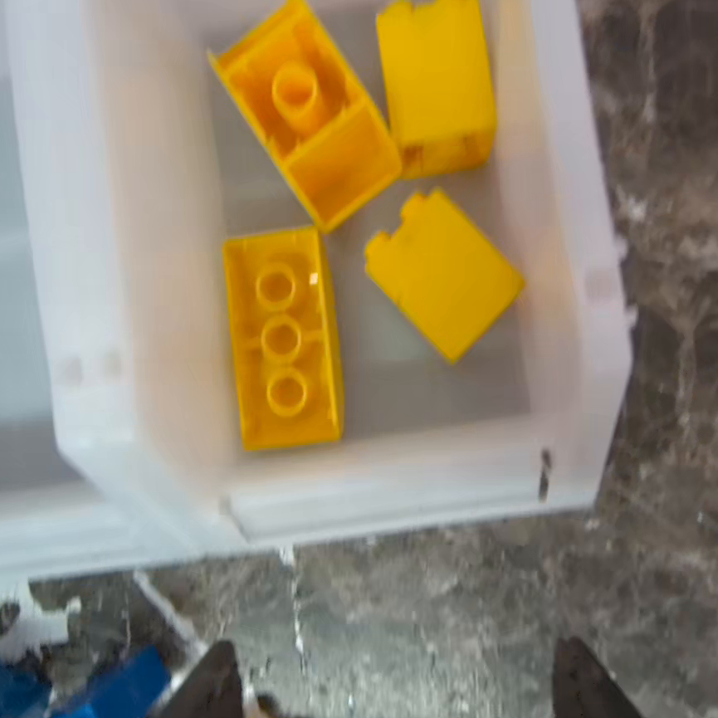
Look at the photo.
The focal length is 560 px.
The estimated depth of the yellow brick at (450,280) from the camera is 7 in.
